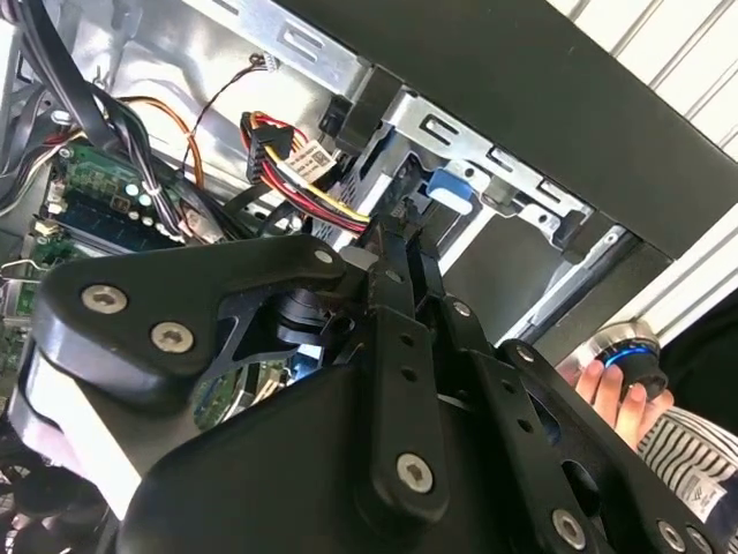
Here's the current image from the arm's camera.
[INFO] straight-line distance the disk near (449, 191) to the round button near (629, 347) (metres): 0.349
[INFO] lens-to-computer case near (519, 69) distance (metres): 0.126
[INFO] pixel (47, 242) distance to camera (metres): 0.318
[INFO] the round button near (629, 347) z distance from camera (metres): 0.416
[INFO] depth to the disk near (449, 191) (metres): 0.156
